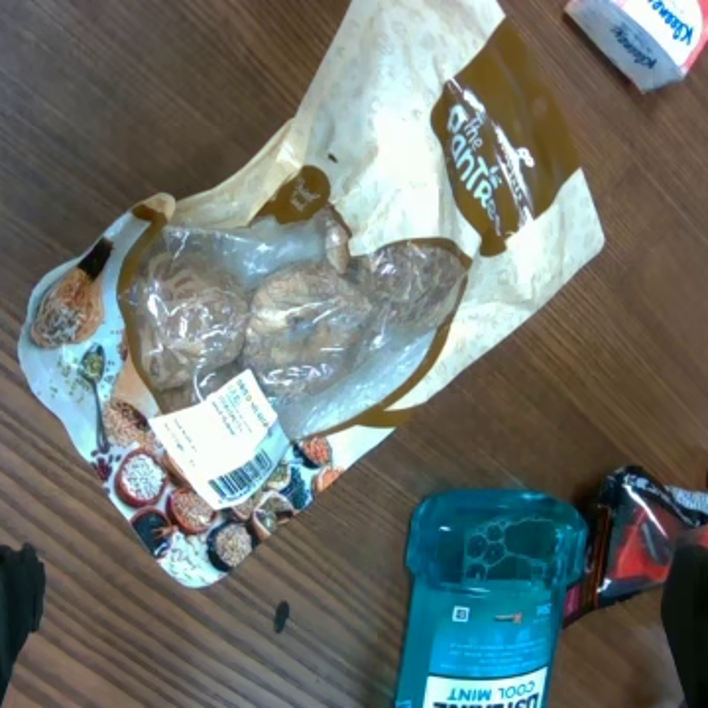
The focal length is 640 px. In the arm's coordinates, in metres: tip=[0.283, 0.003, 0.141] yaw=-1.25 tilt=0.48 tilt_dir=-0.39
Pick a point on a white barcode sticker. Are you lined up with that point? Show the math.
White barcode sticker: at (221, 435)
Spot straight below the gripper: (223, 420)
Offset right in the picture ≈ -0.001 m
Offset up in the picture ≈ -0.006 m
Picture right, in the arm's axes = (cos(yaw), sin(yaw)) = (cos(-1.25), sin(-1.25)) = (0.315, -0.949)
Picture up, in the arm's axes = (-sin(yaw), cos(yaw)) = (0.949, 0.315)
Move = offset right × picture right + offset up × picture up = -0.001 × (0.315, -0.949) + (-0.006) × (0.949, 0.315) = (-0.006, -0.001) m
Goal = tip + move = (0.283, 0.003) + (-0.006, -0.001) = (0.277, 0.002) m
Length of the move = √((-0.006)² + (-0.001)²) = 0.006 m
Lined up (within 0.02 m)? 0.006 < 0.02, so yes
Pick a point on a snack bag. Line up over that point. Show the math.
Snack bag: at (278, 303)
Spot straight below the gripper: (223, 420)
Offset right in the picture ≈ 0.017 m
Offset up in the picture ≈ 0.039 m
Picture right, in the arm's axes = (cos(yaw), sin(yaw)) = (cos(-1.25), sin(-1.25)) = (0.315, -0.949)
Picture up, in the arm's axes = (-sin(yaw), cos(yaw)) = (0.949, 0.315)
Move = offset right × picture right + offset up × picture up = 0.017 × (0.315, -0.949) + 0.039 × (0.949, 0.315) = (0.042, -0.004) m
Goal = tip + move = (0.283, 0.003) + (0.042, -0.004) = (0.325, -0.001) m
Length of the move = √(0.042² + (-0.004)²) = 0.042 m
Already lined up (within 0.02 m)? 0.042 ≥ 0.02, so no
